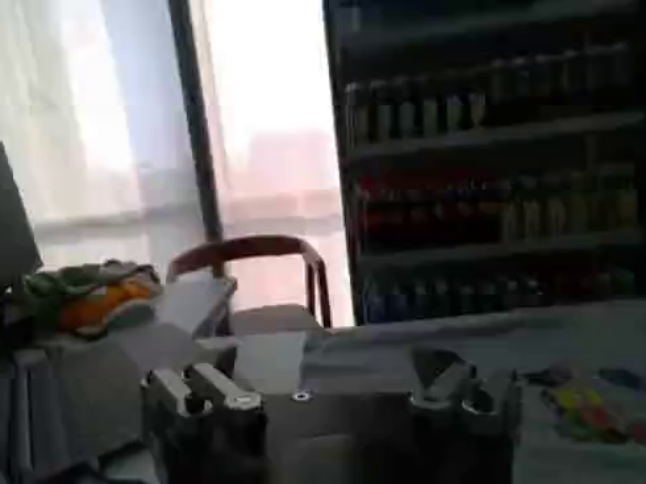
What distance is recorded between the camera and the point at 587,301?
4.741 ft

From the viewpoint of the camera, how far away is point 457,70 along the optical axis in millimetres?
1390

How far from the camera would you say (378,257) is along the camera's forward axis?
4.694 ft

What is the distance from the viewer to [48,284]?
875 millimetres

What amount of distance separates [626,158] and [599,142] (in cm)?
12.3

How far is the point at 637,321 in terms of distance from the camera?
2.082 feet

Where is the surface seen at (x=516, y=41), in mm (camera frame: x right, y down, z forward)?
(631, -657, 1460)

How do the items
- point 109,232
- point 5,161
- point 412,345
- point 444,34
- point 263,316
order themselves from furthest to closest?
1. point 109,232
2. point 263,316
3. point 444,34
4. point 5,161
5. point 412,345

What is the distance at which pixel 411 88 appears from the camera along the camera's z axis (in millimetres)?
1403

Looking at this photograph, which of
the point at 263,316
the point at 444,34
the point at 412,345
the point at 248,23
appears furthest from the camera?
the point at 248,23

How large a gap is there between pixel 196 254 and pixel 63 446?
132.6cm

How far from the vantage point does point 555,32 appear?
56.11 inches

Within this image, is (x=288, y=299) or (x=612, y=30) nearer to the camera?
(x=612, y=30)

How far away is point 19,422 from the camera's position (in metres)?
0.493

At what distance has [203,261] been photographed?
1754 mm

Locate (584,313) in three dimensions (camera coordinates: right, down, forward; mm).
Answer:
(396, 109, 676)

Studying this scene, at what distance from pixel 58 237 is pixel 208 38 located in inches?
48.70

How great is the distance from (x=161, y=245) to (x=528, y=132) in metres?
1.657

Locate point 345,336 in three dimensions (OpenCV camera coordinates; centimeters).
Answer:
(3.4, 14.9, 68.9)

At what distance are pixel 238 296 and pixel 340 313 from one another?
1.653 ft

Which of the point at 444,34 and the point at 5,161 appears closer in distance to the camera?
the point at 5,161

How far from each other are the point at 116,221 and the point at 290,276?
0.911m
